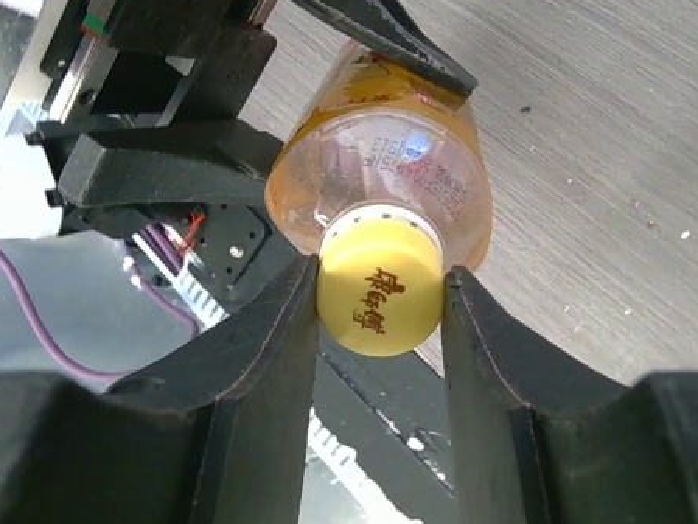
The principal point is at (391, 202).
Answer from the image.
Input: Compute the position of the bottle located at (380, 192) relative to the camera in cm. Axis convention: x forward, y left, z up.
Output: [15.9, 0.3, 0.3]
